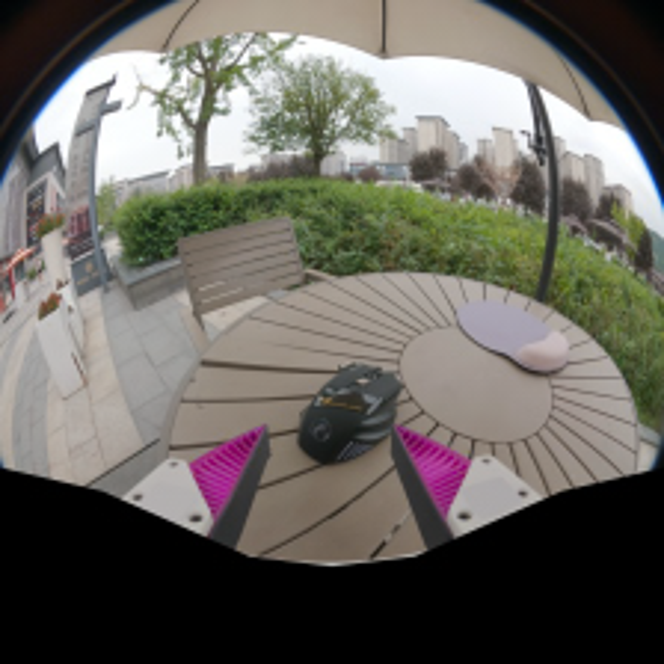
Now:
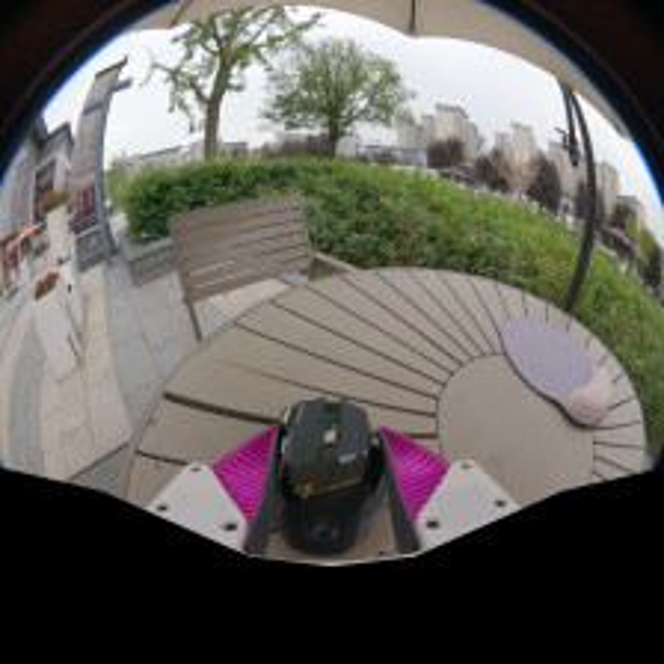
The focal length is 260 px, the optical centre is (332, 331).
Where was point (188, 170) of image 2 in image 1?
[179, 196]
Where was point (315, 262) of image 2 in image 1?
[307, 276]
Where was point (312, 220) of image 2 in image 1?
[301, 241]
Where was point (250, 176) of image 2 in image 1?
[239, 200]
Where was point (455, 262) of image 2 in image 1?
[436, 269]
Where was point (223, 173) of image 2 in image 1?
[214, 198]
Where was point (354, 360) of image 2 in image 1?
[338, 333]
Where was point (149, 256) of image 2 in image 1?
[147, 280]
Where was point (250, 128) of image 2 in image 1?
[236, 152]
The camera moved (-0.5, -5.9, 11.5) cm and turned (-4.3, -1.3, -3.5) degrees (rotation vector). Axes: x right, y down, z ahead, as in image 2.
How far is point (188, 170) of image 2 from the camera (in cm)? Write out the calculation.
Match in image 1: (179, 196)
Lens distortion: too large to triangulate
Depth by eye ≈ 221.6 cm
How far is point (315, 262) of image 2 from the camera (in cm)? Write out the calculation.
Match in image 1: (307, 276)
Lens distortion: small
Without the rotation = (307, 276) rotated by (4.3, 1.3, 3.5) degrees = (317, 254)
Disparity in y = 254 − 262 = -8 px, too small to triangulate
Depth by eye ≈ 94.6 cm
